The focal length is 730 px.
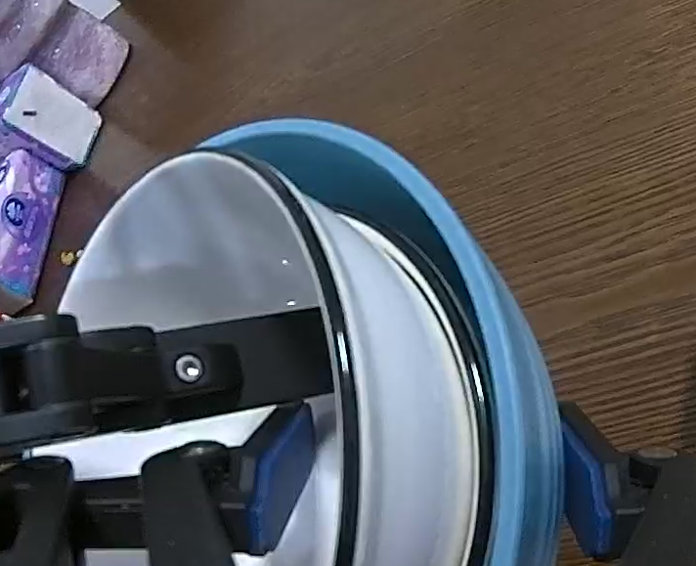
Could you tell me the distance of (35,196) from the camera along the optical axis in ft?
2.056

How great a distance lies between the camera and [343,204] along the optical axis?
16.1 cm

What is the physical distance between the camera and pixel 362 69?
435 mm

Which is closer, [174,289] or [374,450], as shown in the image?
[374,450]

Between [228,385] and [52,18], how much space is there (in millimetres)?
637

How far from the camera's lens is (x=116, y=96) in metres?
0.690

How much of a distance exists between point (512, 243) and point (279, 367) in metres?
0.199

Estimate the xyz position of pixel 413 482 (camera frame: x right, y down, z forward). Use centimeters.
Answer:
(0.9, 3.0, 10.6)

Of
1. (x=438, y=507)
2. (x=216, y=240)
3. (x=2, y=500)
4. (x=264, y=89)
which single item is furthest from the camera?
(x=264, y=89)

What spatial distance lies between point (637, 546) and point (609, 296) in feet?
0.688

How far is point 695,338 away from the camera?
0.779 ft

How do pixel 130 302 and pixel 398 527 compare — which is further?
pixel 130 302

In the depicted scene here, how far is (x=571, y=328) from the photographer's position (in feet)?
0.894

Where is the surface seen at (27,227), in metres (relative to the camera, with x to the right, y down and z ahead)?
(-0.290, -0.047, 0.612)

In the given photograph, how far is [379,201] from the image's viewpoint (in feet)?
0.485

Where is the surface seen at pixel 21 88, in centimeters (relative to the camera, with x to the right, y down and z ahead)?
(-30.4, -17.3, 60.6)

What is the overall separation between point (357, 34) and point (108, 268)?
1.109 feet

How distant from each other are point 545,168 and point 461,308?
208mm

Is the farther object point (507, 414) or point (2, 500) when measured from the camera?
point (507, 414)

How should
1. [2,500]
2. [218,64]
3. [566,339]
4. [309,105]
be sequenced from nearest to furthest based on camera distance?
[2,500], [566,339], [309,105], [218,64]

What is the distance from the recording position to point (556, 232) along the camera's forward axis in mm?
295

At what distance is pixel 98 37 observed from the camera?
2.273 ft

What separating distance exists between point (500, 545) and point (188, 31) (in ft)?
2.065
